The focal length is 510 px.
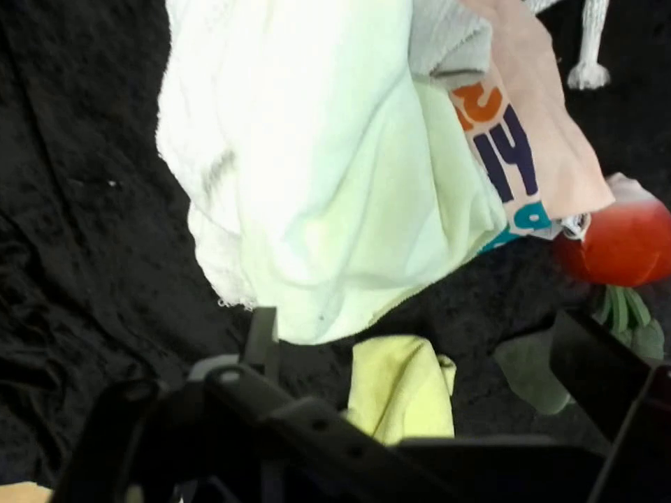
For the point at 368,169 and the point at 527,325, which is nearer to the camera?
the point at 368,169

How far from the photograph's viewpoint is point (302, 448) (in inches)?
3.35

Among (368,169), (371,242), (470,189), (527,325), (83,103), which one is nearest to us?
(368,169)

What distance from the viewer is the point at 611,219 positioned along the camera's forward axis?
13.37 inches

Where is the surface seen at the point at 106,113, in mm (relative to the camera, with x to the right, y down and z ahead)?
(-177, -106, 391)

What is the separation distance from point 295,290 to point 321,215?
0.142ft

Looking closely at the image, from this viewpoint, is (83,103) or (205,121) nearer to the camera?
(205,121)

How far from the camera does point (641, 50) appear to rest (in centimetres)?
37.1

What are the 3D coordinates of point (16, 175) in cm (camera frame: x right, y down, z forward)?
(-25.7, -6.1, 40.5)

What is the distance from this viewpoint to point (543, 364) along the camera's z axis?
0.406 meters

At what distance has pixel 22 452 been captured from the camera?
47.8 cm

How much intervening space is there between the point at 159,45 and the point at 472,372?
14.32 inches

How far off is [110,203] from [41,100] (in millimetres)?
92

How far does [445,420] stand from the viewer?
1.363ft

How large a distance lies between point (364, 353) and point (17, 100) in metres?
0.334

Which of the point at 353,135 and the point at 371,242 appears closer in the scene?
the point at 353,135

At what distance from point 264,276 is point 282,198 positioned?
51 mm

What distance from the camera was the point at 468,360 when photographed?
17.42 inches

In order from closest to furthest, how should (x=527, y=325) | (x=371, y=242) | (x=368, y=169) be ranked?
(x=368, y=169) → (x=371, y=242) → (x=527, y=325)

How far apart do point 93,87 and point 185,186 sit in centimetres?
14.6

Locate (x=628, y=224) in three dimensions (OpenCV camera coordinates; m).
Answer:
(0.189, -0.017, 0.338)

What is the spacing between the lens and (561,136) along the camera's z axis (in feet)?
1.027

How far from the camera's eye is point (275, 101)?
241 mm
